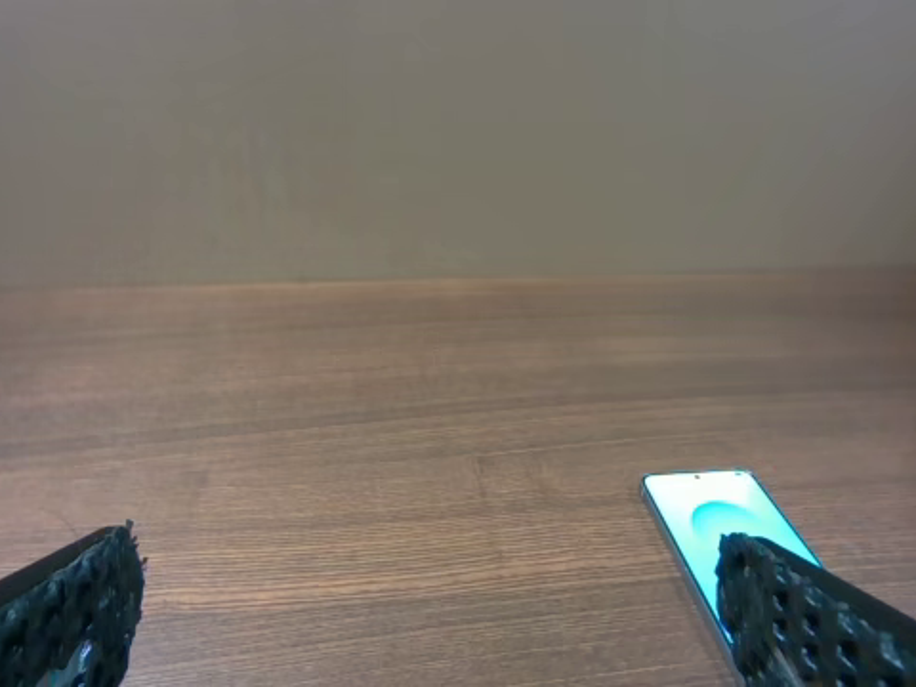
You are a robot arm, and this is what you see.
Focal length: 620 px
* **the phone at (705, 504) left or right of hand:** right
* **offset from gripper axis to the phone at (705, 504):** 14.7 cm right, 15.9 cm down
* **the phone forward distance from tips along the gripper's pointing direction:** 20.0 cm
